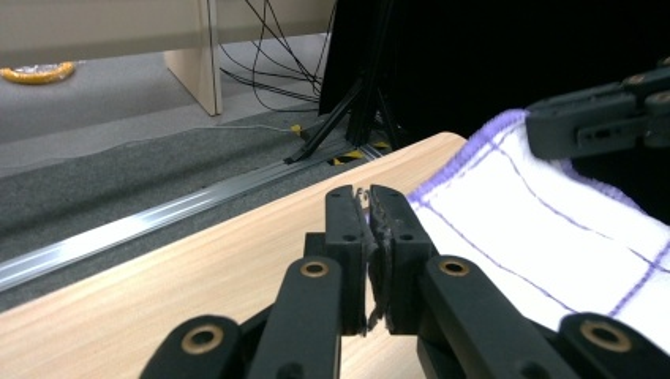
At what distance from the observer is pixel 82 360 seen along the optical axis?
0.773 feet

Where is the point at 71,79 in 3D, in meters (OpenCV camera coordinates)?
(-1.229, -0.514, 1.587)

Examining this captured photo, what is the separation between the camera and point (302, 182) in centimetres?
134.9

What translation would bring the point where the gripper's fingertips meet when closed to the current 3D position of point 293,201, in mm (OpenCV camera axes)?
(-56, 5, 267)

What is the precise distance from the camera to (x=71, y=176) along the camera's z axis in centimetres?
117.3

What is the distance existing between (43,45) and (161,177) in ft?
1.712

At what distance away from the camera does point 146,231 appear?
41.59 inches

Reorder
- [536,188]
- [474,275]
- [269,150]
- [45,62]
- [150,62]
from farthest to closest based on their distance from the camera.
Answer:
[150,62]
[269,150]
[45,62]
[536,188]
[474,275]

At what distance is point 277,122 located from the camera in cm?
162.3

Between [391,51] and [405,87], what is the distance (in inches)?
5.51

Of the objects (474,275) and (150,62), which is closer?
(474,275)

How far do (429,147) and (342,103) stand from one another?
3.031 feet

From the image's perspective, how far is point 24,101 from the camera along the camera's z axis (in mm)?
1410

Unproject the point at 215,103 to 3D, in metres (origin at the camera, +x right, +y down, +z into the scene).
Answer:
(-0.535, -0.387, 1.532)

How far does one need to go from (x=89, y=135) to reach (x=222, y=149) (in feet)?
1.669

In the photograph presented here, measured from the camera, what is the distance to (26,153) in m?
1.209

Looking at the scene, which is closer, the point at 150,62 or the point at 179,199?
the point at 179,199

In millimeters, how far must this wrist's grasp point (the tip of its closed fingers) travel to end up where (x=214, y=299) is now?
219

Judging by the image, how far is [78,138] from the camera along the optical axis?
1.313 metres

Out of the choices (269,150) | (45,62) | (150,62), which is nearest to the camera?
(45,62)

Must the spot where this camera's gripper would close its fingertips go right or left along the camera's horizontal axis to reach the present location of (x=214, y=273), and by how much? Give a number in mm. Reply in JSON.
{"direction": "left", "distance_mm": 116}

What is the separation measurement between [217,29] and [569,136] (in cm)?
145.1

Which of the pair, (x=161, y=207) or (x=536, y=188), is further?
(x=161, y=207)

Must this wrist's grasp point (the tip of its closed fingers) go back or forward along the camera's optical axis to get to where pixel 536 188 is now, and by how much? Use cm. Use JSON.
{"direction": "forward", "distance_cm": 5.1}

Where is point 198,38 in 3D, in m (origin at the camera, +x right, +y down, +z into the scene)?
(-0.536, -0.592, 1.336)

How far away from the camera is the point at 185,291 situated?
28.5 cm

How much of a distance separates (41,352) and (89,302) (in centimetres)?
4.0
